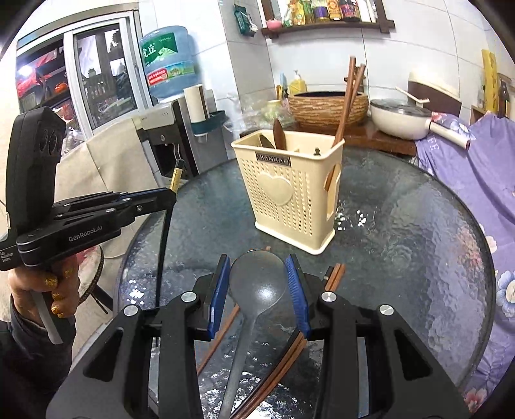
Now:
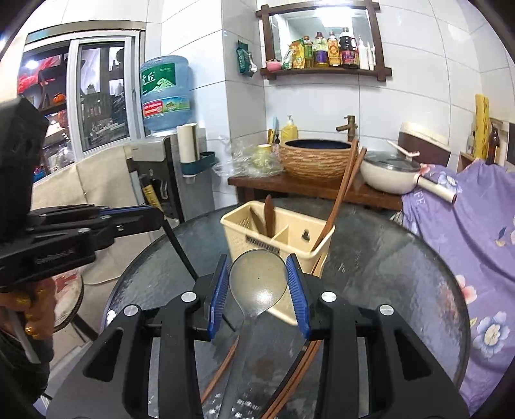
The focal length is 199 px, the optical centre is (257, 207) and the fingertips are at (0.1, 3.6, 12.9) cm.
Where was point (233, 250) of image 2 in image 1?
[245, 176]
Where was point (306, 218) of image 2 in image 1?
[315, 135]
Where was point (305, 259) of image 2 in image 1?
[318, 161]
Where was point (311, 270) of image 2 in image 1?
[325, 182]
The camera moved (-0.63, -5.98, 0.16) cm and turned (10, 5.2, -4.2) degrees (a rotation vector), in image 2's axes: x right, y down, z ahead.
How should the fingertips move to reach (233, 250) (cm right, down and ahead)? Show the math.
In image 1: (245, 176)
Lens distortion: small
Corrected for the turn = (245, 176) rotated by (-10, -5.2, 4.2) degrees = (228, 209)
Disparity in y = 209 − 250 = -41 px
Pixels from centre = 209 − 207 = 2 px
Depth = (focal length × move down − pixels from centre × move ahead) / disparity = (199 × (-5.98) − 2 × 0.16) / (-41) = (-1190.02 − 0.32) / (-41) = -1190.34 / (-41) = 29.0 cm
Right of the camera = (x − centre x) × depth / focal length = (233 − 257) × 29.0 / 199 = -3.5 cm
Down from the camera = (y − centre y) × depth / focal length = (250 − 207) × 29.0 / 199 = 6.3 cm
Offset = (right, down, depth) − fingertips = (-3.5, 6.3, 29.0) − (0.1, 3.6, 12.9) = (-3.6, 2.7, 16.1) cm
Between the fingers? no
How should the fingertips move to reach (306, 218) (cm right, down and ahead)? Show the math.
In image 1: (315, 135)
Lens distortion: too large to triangulate
Depth by eye ≈ 26.5 cm
Right of the camera ≈ 6.7 cm
Down from the camera ≈ 1.4 cm
Offset = (right, down, depth) − fingertips = (6.7, 1.4, 26.5) − (0.1, 3.6, 12.9) = (6.6, -2.2, 13.6) cm
Between the fingers? no
